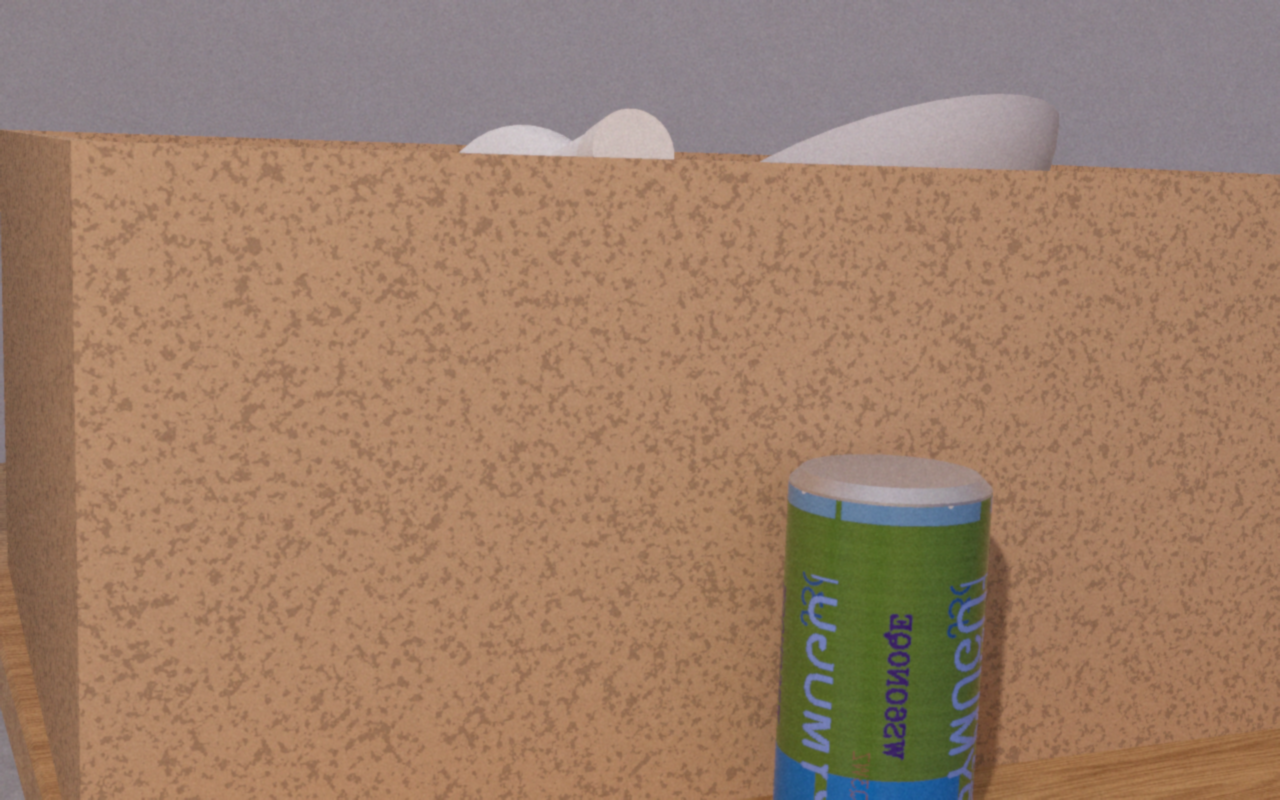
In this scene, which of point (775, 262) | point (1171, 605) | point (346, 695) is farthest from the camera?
point (1171, 605)

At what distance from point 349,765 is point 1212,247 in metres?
0.37

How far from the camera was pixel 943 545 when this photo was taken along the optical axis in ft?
1.74

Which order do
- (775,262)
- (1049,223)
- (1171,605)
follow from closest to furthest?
(775,262)
(1049,223)
(1171,605)

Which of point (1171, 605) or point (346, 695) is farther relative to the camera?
point (1171, 605)

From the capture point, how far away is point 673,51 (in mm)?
3269

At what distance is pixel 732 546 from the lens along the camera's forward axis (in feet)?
1.90

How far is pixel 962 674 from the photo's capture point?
54.3cm

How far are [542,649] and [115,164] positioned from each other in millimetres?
202

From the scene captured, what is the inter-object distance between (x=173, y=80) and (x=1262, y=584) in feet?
10.33

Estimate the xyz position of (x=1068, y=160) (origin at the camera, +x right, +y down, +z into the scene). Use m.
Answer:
(0.789, -0.441, 3.143)

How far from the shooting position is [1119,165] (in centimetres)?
312.5

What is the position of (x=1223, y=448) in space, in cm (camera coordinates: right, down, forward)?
(22.4, 1.9, 65.6)

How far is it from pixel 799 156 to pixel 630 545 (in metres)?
0.19

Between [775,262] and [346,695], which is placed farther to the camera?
[775,262]

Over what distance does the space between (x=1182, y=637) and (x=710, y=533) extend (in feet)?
0.70

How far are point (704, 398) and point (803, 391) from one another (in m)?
0.04

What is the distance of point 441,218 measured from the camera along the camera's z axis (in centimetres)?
52.1

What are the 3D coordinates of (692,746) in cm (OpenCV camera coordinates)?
(1.8, 11.9, 58.4)

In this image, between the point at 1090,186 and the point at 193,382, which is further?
the point at 1090,186

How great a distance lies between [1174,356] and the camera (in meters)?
0.64

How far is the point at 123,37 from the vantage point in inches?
137.94

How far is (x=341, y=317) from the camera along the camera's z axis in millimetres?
513
